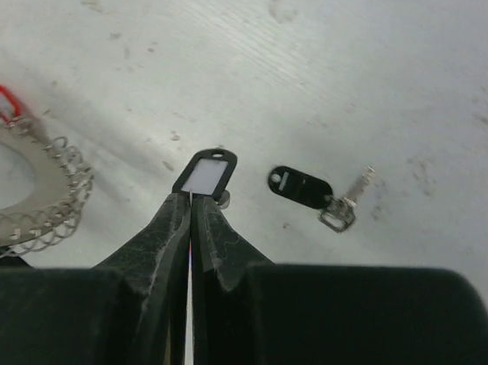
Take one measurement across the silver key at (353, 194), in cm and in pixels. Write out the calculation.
Actual size ≈ 5.2 cm
Edges: (329, 227), (373, 170)
Size in pixels = √((373 − 329)² + (227 − 170)²) = 72 px
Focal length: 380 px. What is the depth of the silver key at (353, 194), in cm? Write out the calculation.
Distance = focal length × actual size ÷ size in pixels = 380 × 5.2 ÷ 72 = 27.4 cm
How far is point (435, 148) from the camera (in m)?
0.26
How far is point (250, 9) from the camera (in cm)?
28.0
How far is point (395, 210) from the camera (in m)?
0.27
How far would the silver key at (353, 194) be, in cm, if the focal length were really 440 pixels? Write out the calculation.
Distance = focal length × actual size ÷ size in pixels = 440 × 5.2 ÷ 72 = 31.8 cm
